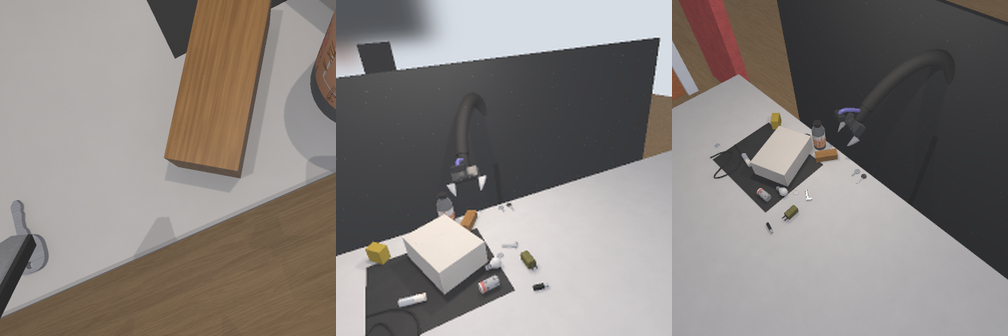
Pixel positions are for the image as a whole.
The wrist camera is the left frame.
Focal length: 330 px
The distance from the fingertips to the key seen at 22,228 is 13.8 centimeters.
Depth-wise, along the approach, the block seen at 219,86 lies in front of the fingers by 8.3 centimeters.
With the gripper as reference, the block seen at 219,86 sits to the right.
